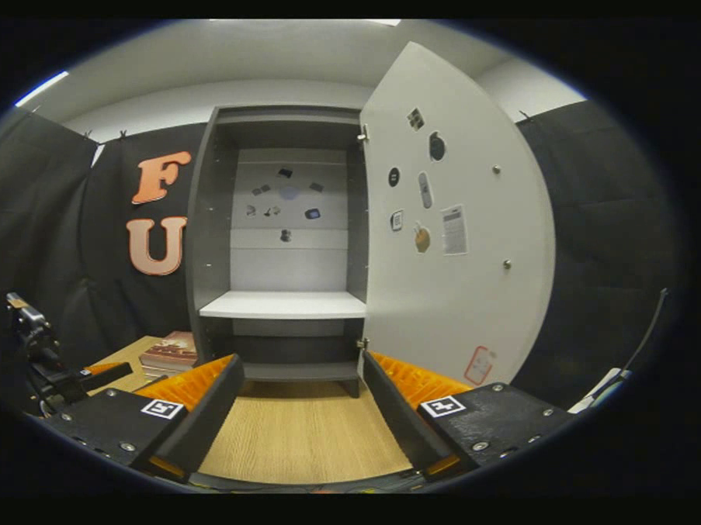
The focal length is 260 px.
camera-to-cabinet at (x=280, y=248) distance ... 28.8 inches
depth margin point (x=158, y=298) over the wooden table at (x=300, y=434) ... 15.5 inches
farther object (point (x=102, y=306) | point (x=501, y=203)) ... point (x=102, y=306)
